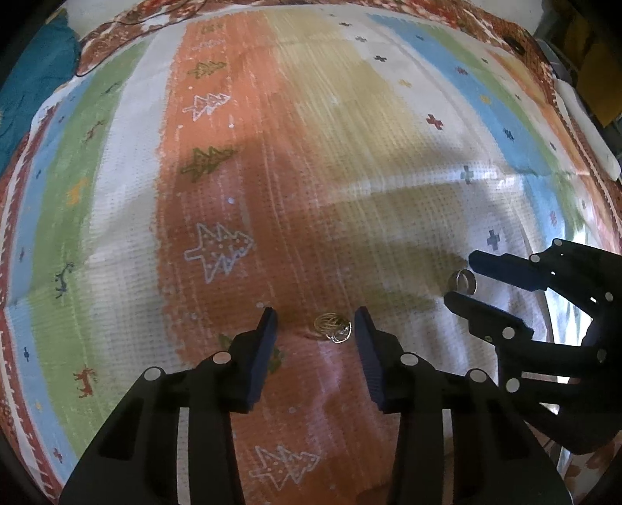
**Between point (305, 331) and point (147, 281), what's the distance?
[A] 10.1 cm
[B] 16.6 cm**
A

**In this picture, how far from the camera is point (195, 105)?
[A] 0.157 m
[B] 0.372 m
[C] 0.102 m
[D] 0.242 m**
A

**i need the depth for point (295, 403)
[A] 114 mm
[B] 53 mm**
A

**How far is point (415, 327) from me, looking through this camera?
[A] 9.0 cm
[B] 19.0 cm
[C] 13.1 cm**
C

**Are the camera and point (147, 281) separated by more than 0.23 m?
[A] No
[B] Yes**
A

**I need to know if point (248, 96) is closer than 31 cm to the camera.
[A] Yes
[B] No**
A

